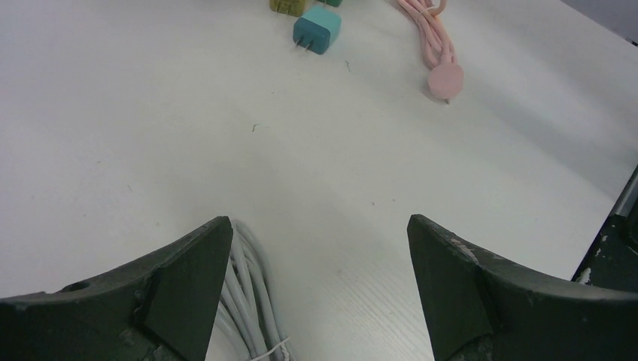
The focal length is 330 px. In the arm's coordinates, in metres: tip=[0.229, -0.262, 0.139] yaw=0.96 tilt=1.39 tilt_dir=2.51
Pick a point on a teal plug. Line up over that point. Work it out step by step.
Teal plug: at (317, 25)
Spot straight below the gripper: (305, 281)
Offset right in the picture: about 0.006 m
Offset up in the picture: about 0.268 m
Picture right, in the arm's axes = (cos(yaw), sin(yaw)) = (cos(0.96), sin(0.96)) = (0.574, 0.819)
Picture up, in the arm's axes = (-sin(yaw), cos(yaw)) = (-0.819, 0.574)
Move = offset right * picture right + offset up * picture up = 0.006 * (0.574, 0.819) + 0.268 * (-0.819, 0.574) = (-0.216, 0.159) m
New position = tip + move = (0.229, -0.262) + (-0.216, 0.159) = (0.013, -0.103) m
Length of the move = sqrt((-0.216)^2 + 0.159^2) = 0.268 m
Lined up before moving (within 0.02 m)? 0.268 >= 0.02, so no
